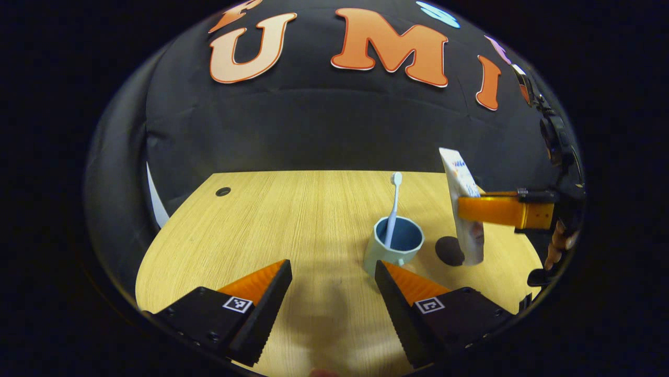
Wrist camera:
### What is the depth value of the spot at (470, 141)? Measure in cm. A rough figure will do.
Approximately 52 centimeters.

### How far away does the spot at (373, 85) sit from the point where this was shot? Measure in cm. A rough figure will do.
Approximately 40 centimeters.

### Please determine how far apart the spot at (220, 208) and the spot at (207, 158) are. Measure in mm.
Approximately 279 millimeters.

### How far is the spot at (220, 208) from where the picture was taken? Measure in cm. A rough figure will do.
Approximately 38 centimeters.

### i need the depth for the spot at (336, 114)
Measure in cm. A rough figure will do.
Approximately 46 centimeters.

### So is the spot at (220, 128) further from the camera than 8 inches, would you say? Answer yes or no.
Yes.

